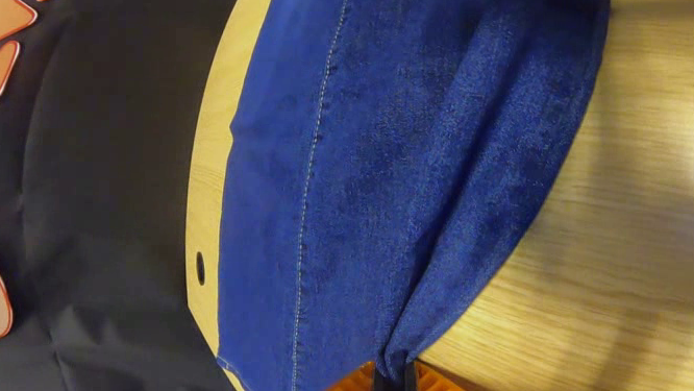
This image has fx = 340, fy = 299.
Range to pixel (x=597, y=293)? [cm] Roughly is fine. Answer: 8 centimeters.
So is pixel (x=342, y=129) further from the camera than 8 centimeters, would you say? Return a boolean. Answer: True
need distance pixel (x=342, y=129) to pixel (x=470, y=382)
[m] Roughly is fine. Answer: 0.16 meters.
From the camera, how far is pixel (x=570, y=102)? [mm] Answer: 90 millimeters.
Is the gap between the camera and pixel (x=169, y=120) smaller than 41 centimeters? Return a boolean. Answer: False
